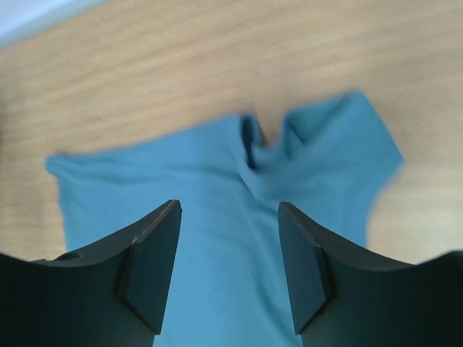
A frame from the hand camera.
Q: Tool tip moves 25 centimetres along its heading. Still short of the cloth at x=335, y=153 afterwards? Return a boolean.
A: false
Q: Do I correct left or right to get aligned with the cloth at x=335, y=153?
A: right
